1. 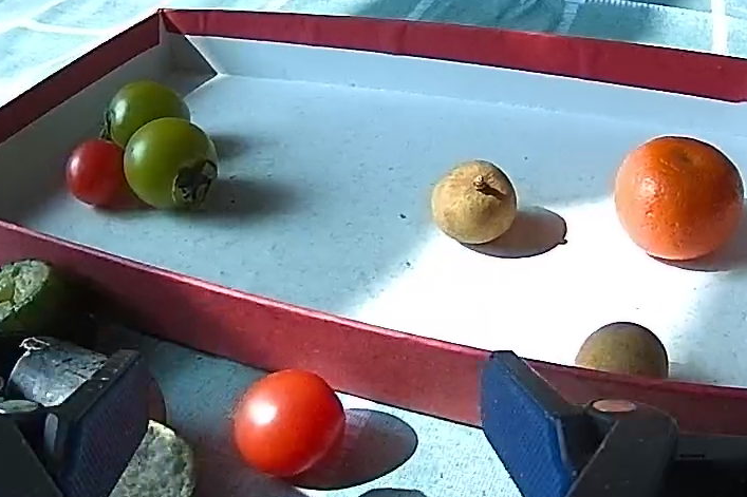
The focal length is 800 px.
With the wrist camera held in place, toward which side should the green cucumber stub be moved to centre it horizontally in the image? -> Right
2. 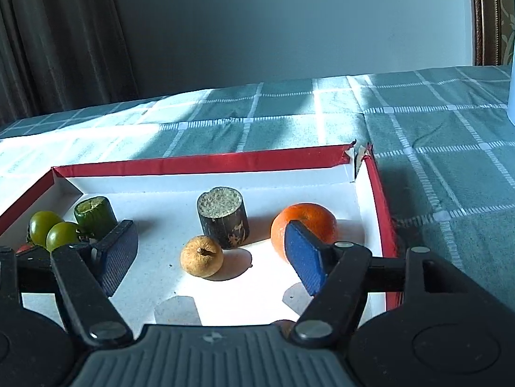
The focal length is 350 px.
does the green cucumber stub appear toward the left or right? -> Left
